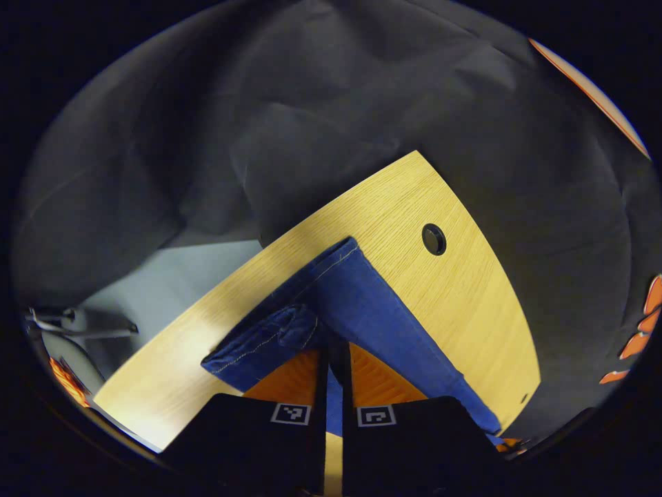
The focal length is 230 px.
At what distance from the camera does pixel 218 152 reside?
0.460 m

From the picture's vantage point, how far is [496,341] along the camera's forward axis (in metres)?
0.337

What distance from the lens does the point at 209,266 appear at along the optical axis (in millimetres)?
855

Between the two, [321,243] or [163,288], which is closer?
[321,243]

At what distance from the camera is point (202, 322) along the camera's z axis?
0.152m

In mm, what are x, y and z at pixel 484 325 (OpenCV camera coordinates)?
(300, 171, 327)

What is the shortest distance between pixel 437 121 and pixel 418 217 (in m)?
0.212

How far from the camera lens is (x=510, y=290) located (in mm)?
398

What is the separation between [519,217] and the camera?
0.297 metres

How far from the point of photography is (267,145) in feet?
1.472

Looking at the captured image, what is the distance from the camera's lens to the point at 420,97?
27.0cm

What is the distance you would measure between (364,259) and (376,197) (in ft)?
0.375

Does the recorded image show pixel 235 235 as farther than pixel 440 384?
Yes

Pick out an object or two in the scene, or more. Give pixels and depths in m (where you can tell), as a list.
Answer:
- jeans (346, 304)
- table (449, 290): 0.308 m
- metal chair leg (85, 327)

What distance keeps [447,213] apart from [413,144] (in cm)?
17.5

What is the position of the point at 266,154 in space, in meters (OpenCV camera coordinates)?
(-0.159, -0.260, 0.473)

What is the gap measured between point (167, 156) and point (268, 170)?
0.277 metres
